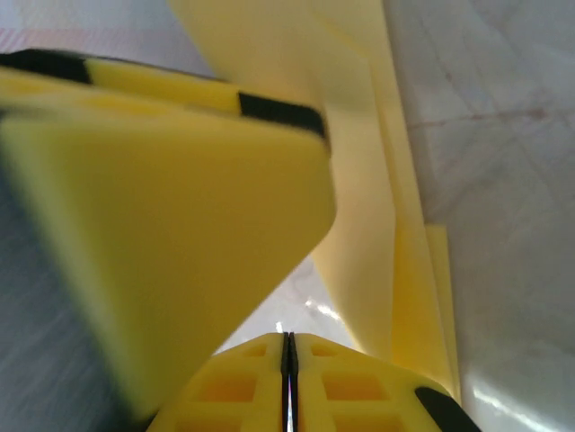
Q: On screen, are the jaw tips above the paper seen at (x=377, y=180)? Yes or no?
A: No
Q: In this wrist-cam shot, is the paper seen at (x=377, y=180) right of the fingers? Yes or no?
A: Yes
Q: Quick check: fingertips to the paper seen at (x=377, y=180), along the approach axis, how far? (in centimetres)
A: About 1.4 centimetres
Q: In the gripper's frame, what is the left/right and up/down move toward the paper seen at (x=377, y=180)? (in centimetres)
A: 2.2 centimetres right, 4.2 centimetres up
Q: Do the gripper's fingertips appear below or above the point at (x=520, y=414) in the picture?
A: Above
